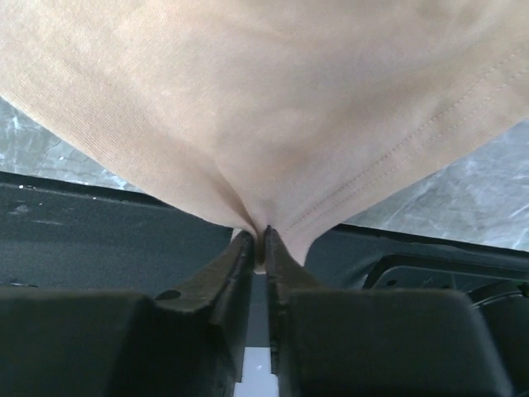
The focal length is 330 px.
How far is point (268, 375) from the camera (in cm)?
26.3
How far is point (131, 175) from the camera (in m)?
0.132
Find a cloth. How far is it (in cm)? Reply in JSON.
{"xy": [283, 115], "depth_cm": 12.5}
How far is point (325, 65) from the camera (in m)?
0.114
